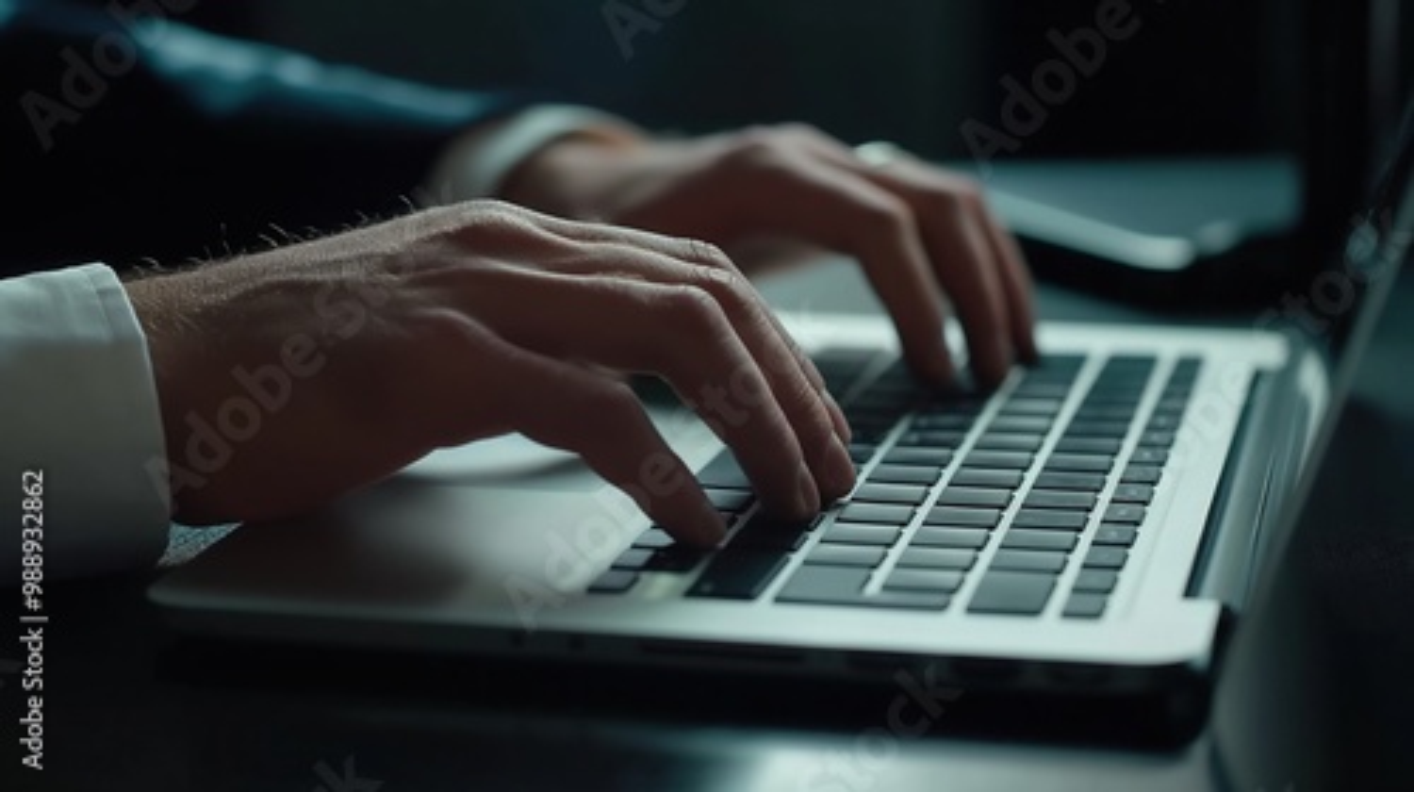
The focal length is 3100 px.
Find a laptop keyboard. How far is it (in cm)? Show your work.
Location: (951, 499)
Edges: (589, 589), (1172, 442)
Size in the image = sqrt((1172 - 589)^2 + (589 - 442)^2) = 601 px
True size: about 18.0 cm
Distance = focal length * true size / size in the image = 3100 * 18.0 / 601 = 92.8 cm
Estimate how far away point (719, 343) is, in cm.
90.7
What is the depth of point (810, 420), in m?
0.92
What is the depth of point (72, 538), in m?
0.92
